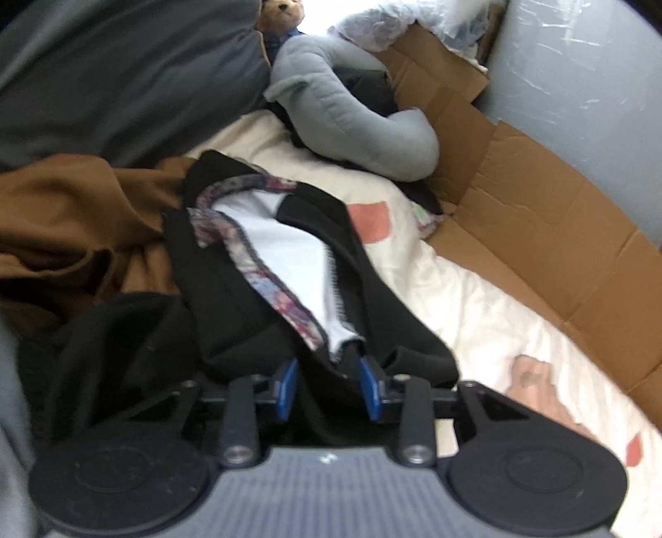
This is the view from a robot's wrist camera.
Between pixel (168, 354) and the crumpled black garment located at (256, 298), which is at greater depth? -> crumpled black garment located at (256, 298)
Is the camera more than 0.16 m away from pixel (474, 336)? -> Yes
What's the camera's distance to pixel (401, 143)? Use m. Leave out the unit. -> 0.359
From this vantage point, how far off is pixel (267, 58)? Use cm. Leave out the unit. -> 35.0
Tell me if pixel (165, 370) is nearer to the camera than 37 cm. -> Yes
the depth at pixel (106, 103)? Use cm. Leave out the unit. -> 22.6
